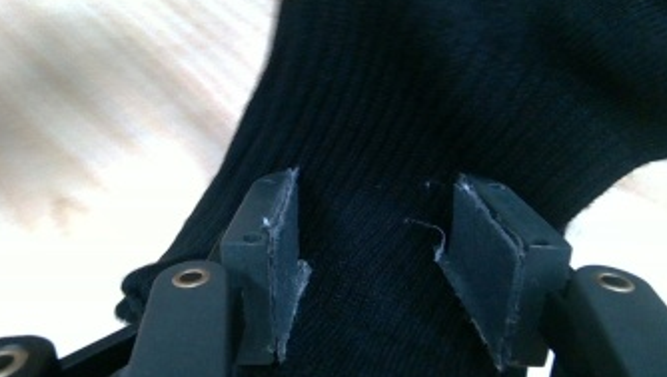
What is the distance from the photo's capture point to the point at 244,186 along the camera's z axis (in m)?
0.108

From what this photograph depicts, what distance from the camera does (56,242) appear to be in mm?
123

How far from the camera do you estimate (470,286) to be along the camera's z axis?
90mm

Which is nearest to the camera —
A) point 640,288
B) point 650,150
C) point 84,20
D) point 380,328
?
point 640,288

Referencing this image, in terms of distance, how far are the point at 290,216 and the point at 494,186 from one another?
4.5cm

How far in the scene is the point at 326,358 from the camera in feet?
0.296

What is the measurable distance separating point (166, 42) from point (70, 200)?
0.067 metres

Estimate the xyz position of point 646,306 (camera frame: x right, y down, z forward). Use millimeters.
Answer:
(45, 17, 61)

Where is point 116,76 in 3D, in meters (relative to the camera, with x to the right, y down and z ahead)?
(-0.076, -0.039, 0.153)

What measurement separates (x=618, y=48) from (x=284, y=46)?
7.6 centimetres

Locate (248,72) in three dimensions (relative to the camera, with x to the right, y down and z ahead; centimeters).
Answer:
(-2.9, -4.0, 15.1)

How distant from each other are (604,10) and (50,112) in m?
0.163

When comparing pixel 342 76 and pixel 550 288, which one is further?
pixel 342 76

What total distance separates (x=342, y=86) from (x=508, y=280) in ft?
0.186

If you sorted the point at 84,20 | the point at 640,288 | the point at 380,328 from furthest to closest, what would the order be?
the point at 84,20 > the point at 380,328 > the point at 640,288

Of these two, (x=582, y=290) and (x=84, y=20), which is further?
(x=84, y=20)

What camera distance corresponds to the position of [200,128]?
0.141 m

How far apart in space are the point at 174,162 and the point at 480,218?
93mm

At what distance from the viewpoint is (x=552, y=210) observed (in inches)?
3.91

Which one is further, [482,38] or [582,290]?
[482,38]

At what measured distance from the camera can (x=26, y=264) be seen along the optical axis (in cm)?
12.0

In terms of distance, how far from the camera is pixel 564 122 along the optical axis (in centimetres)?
9.7

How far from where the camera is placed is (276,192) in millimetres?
91
